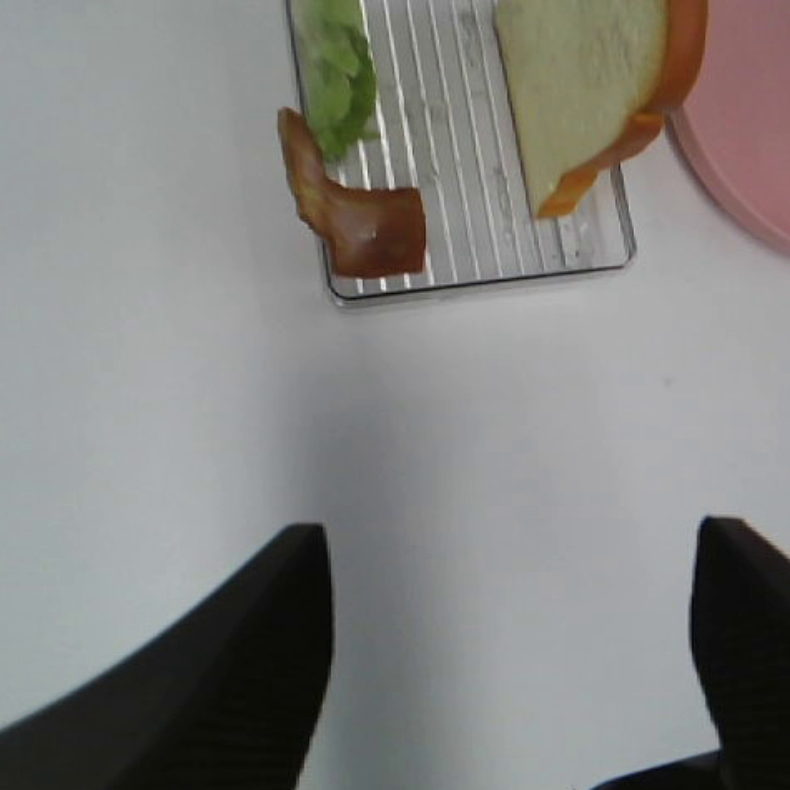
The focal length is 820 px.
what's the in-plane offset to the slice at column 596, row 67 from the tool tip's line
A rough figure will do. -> right 4 cm; up 7 cm
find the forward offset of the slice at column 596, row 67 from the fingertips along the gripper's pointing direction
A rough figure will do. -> approximately 24 cm
